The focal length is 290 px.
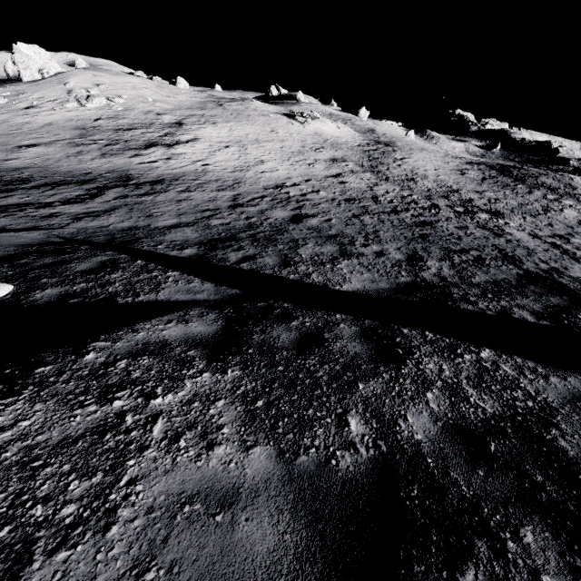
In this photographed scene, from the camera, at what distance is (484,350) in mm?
4168

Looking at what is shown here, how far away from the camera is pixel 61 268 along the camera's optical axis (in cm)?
598

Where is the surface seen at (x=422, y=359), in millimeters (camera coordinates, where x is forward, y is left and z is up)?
(3729, -1695, -891)

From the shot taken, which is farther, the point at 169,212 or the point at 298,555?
the point at 169,212

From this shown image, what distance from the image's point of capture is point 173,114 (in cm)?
2981

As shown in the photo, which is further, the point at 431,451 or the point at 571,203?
the point at 571,203

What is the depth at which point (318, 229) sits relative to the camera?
11141mm

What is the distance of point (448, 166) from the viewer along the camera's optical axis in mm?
31594

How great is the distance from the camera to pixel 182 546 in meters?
1.51

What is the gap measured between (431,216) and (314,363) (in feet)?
48.6

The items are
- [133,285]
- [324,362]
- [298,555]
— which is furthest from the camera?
[133,285]

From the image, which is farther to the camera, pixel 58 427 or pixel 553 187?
pixel 553 187

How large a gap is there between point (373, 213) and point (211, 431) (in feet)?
45.9

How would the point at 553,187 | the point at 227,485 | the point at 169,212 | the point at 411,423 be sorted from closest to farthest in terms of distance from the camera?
the point at 227,485 → the point at 411,423 → the point at 169,212 → the point at 553,187

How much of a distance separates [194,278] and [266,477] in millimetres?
4859

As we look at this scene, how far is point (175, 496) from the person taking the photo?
177 centimetres

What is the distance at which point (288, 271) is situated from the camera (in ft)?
22.8

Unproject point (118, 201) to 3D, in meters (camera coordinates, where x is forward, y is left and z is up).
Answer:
(12.80, 7.58, 3.94)

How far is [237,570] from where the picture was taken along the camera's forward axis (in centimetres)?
144

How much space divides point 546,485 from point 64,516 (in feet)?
10.3

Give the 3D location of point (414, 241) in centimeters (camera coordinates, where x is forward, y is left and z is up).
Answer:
(1081, -461, 184)

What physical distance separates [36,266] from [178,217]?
19.5 feet

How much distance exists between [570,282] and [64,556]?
1128 centimetres
